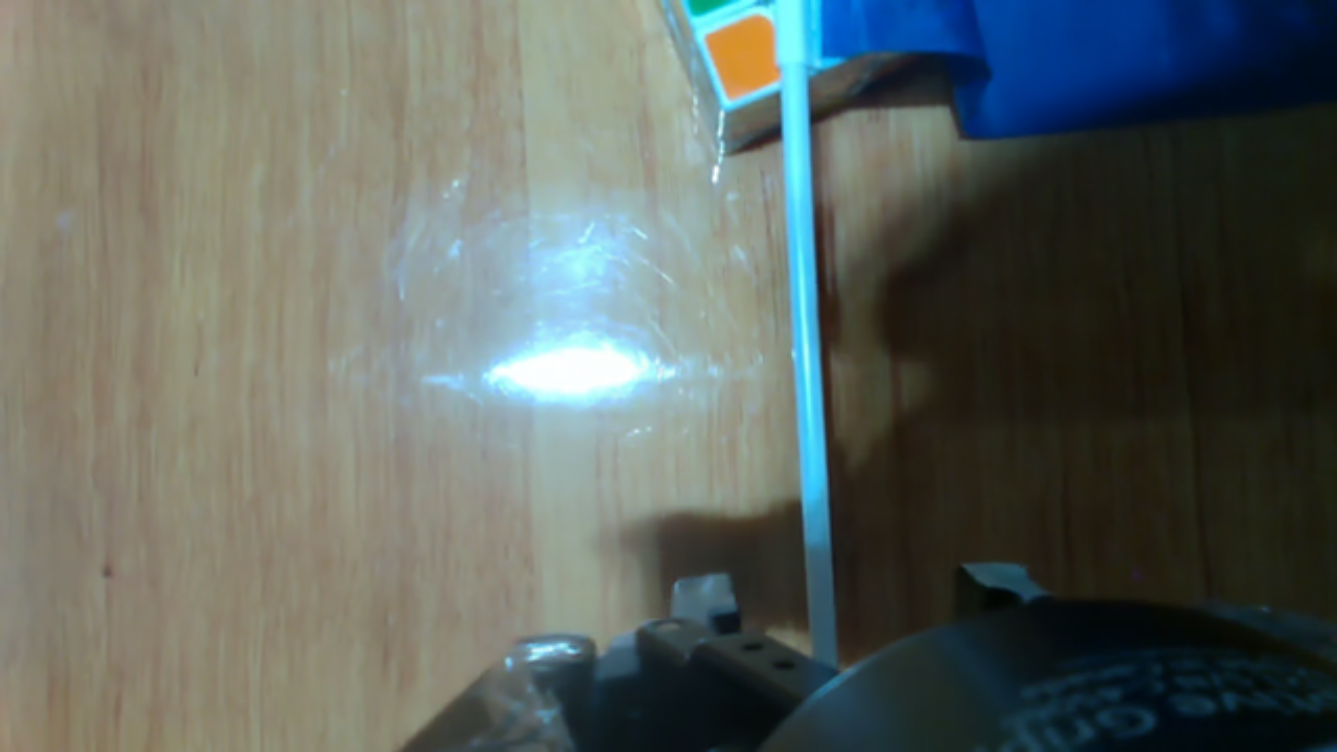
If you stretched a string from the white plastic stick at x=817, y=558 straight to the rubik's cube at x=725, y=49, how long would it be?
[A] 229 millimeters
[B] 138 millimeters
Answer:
B
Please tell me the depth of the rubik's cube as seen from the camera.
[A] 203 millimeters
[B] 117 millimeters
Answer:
A
